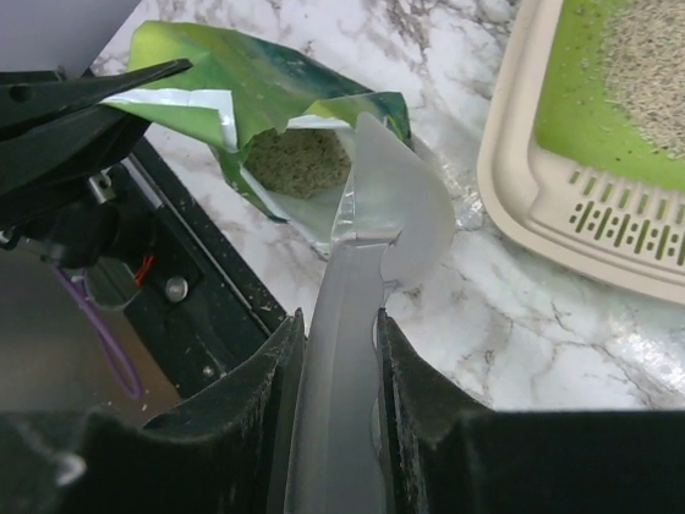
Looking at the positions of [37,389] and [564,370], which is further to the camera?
[37,389]

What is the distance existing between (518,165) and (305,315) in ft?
0.85

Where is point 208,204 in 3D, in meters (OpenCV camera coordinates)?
(-0.155, -0.060, 0.563)

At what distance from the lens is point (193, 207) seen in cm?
57.1

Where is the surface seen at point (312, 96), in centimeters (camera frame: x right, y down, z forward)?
(-2.2, -11.9, 35.8)

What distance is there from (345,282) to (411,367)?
0.06 metres

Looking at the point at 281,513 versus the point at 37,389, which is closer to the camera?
the point at 281,513

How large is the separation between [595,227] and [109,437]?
0.35 m

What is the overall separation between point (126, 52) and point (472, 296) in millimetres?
546

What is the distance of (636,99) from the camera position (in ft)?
1.34

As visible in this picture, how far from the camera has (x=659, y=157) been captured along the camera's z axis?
1.303 feet

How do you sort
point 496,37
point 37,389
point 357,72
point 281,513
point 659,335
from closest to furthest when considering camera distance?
point 281,513
point 659,335
point 496,37
point 357,72
point 37,389

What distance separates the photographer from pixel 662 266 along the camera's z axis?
0.31m

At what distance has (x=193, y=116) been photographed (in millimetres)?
240

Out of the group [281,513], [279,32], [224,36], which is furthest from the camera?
[279,32]

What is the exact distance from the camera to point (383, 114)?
354mm

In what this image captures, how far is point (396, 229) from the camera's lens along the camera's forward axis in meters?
0.18

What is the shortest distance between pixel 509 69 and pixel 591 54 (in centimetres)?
12.4

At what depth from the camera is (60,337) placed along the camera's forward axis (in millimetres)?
618

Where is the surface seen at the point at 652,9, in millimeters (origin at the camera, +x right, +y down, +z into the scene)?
(275, -220, 412)

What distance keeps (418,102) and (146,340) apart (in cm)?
40.8

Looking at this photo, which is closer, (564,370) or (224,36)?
(224,36)

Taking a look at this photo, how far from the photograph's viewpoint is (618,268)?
325mm
